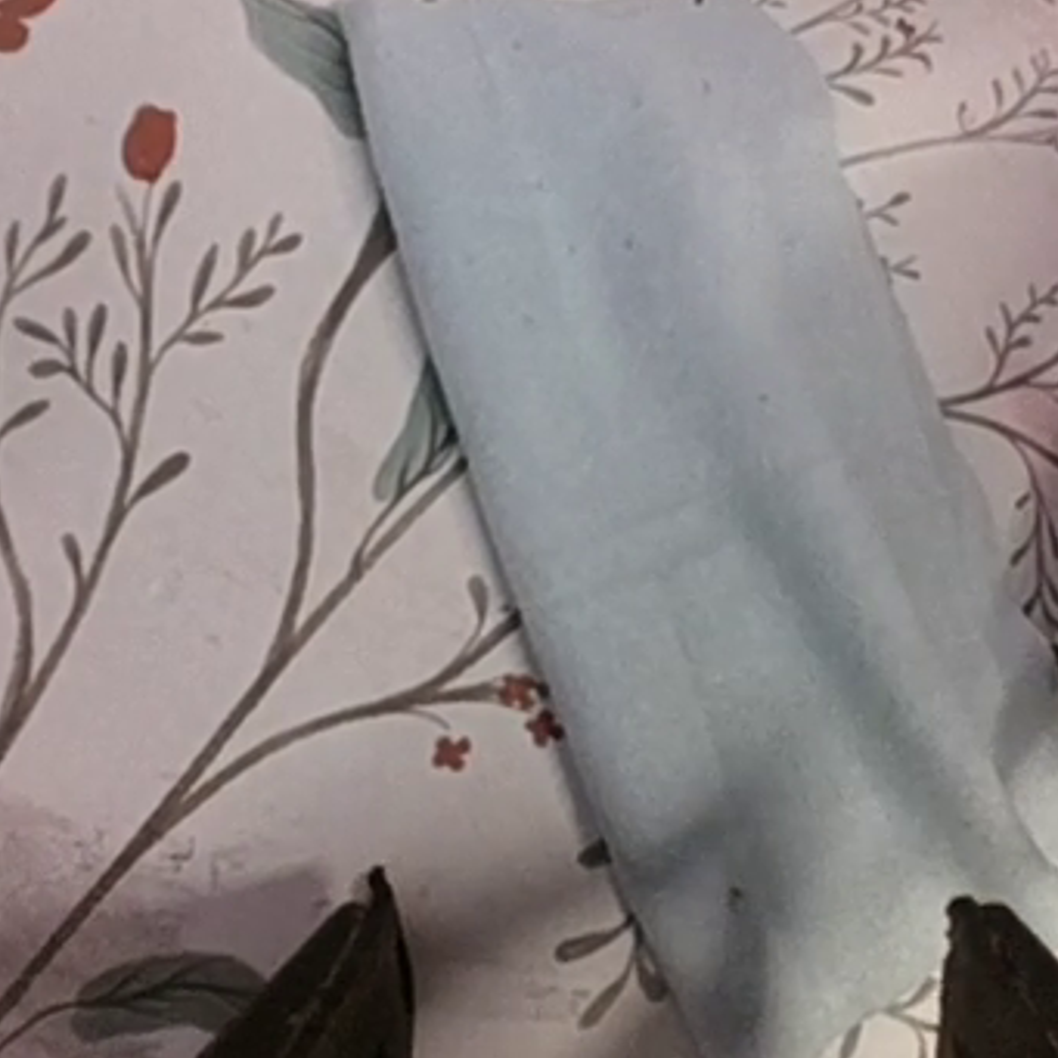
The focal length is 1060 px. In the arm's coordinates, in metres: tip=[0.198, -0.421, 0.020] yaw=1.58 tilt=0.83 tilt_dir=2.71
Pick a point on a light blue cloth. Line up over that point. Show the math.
Light blue cloth: at (798, 671)
Going straight down, the gripper lands at: (614, 931)
Error right in the image ≈ 0.022 m
Error up in the image ≈ 0.029 m
Image right, in the arm's axes = (cos(yaw), sin(yaw)) = (cos(1.58), sin(1.58)) = (-0.009, 1.000)
Image up, in the arm's axes = (-sin(yaw), cos(yaw)) = (-1.000, -0.009)
Move = error right · image right + error up · image up = 0.022 · (-0.009, 1.000) + 0.029 · (-1.000, -0.009) = (-0.029, 0.022) m
New position = tip + move = (0.198, -0.421) + (-0.029, 0.022) = (0.169, -0.399) m
Length of the move = √((-0.029)² + 0.022²) = 0.036 m
Already lined up (within 0.02 m)? 0.036 ≥ 0.02, so no
